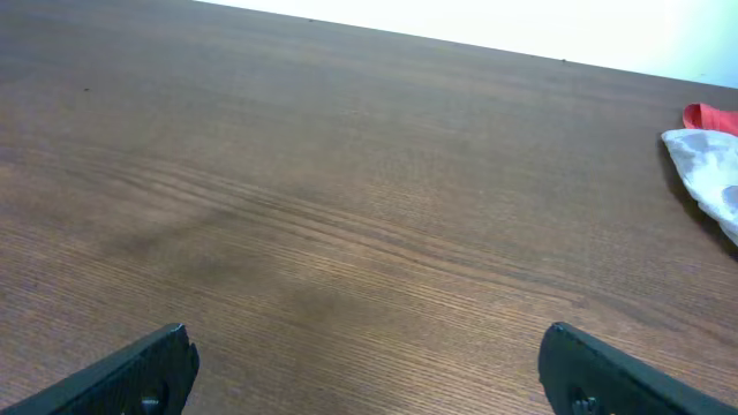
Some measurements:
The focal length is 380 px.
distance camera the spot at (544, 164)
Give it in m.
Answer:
0.37 m
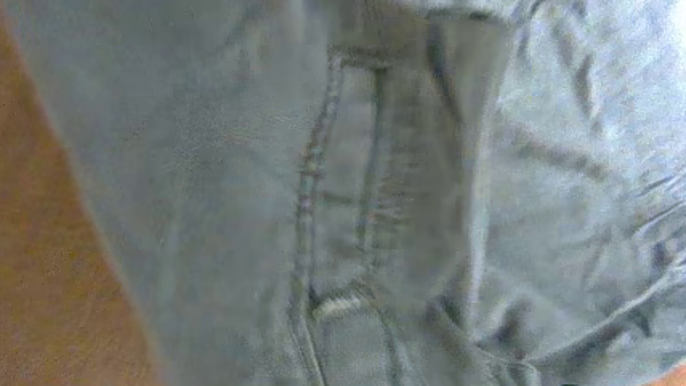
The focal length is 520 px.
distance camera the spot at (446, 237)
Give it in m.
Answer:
0.24 m
